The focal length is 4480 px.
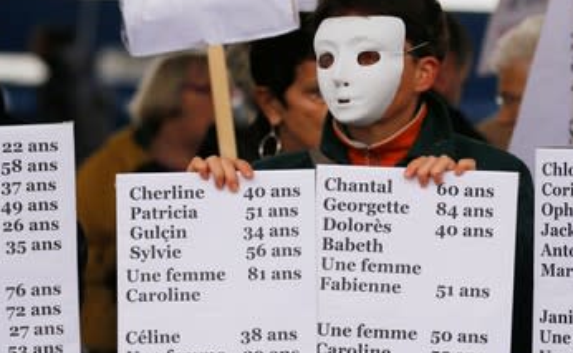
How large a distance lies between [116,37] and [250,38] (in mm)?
32915

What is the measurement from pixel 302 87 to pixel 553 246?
3.08 metres

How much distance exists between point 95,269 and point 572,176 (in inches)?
273

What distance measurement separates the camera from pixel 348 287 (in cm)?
1035

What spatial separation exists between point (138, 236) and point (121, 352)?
0.89 ft

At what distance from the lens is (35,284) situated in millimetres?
10616

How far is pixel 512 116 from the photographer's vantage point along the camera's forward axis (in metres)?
16.2

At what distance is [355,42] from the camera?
1046cm

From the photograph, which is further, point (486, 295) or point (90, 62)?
point (90, 62)

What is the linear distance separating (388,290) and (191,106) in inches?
293

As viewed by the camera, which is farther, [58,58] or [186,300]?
[58,58]

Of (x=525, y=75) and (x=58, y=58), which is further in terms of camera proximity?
(x=58, y=58)

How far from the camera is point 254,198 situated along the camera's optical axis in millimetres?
10434

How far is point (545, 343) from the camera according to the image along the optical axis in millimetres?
10303

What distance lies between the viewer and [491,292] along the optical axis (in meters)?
10.2

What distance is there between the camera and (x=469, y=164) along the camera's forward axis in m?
10.3

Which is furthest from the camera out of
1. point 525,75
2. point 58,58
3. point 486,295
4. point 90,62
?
point 90,62

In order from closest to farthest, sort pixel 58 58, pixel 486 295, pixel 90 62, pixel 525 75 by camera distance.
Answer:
pixel 486 295, pixel 525 75, pixel 58 58, pixel 90 62

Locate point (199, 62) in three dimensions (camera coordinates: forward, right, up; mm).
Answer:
(17925, -348, 457)

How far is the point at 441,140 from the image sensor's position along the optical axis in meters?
10.5

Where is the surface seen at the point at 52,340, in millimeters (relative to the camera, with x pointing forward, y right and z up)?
(10602, -554, -387)

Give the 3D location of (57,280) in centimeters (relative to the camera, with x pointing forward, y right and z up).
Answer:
(1062, -54, -25)

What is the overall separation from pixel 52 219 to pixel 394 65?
0.90m
